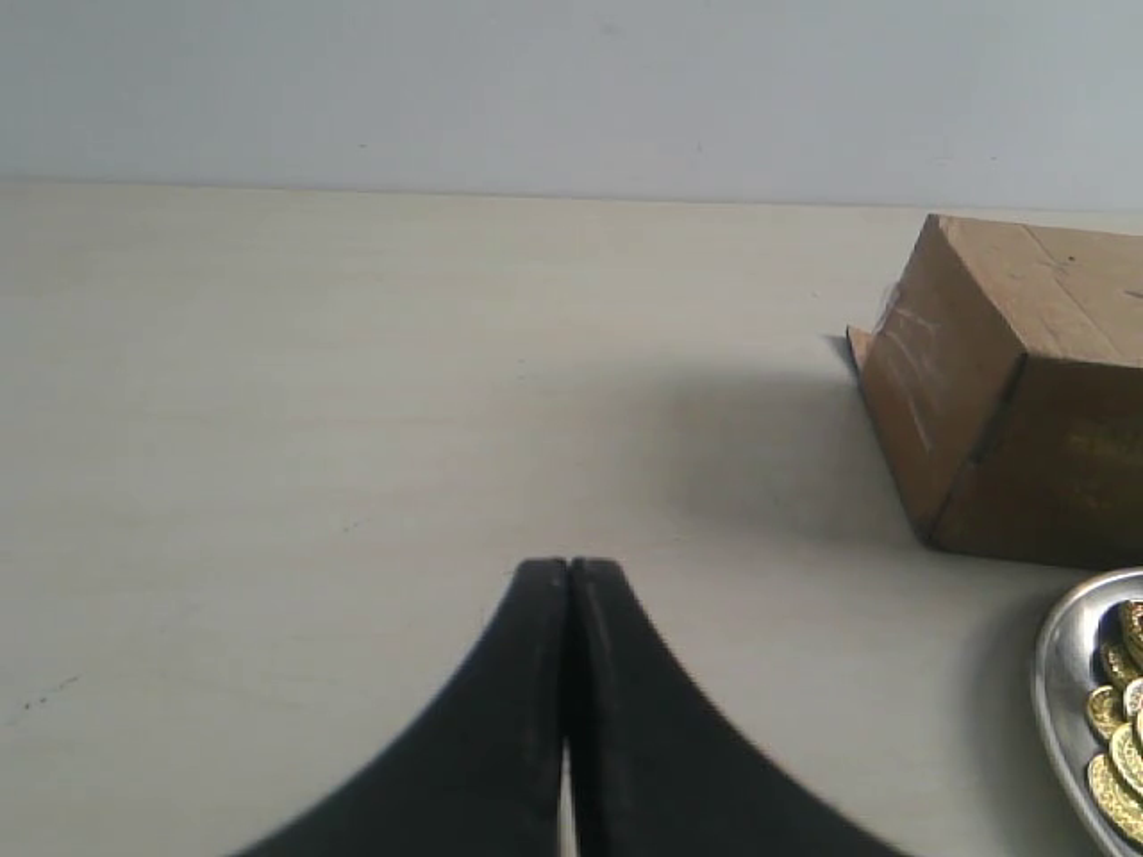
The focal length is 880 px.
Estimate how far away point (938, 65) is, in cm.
67.8
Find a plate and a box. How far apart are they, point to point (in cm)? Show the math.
Plate: at (1054, 688), depth ≈ 32.9 cm
Box: at (1001, 393), depth ≈ 35.4 cm
Gap in the image plane ≈ 10.9 cm
Depth gap = 35.4 − 32.9 = 2.5 cm
Straight-line distance = √(gap in the image plane² + depth gap²) = √(10.9² + 2.5²) = 11.2 cm
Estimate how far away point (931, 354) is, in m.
0.419
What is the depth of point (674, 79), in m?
0.654
